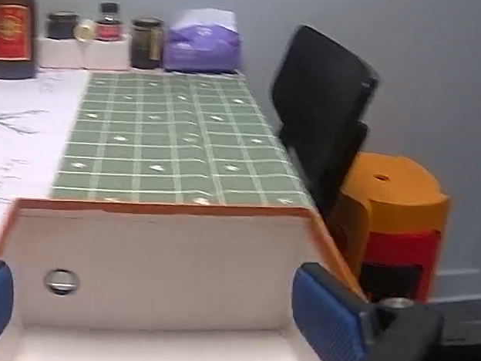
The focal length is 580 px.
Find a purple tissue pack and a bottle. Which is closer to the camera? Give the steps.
Purple tissue pack: at (203, 39), depth ≈ 114.6 cm
Bottle: at (11, 8), depth ≈ 103.0 cm
Depths: 103.0 < 114.6
Closer to the camera: bottle
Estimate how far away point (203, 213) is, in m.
0.40
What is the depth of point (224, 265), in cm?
41.8
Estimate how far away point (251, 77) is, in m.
1.27
